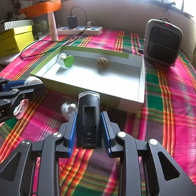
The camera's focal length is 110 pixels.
(1) Would a 5 cm slot accommodate the black lamp near x=89, y=119 widthwise? (Y/N)
Solution: Y
(2) Find the distance between the black lamp near x=89, y=119 and the camera.
Solution: 10.4 cm from the camera.
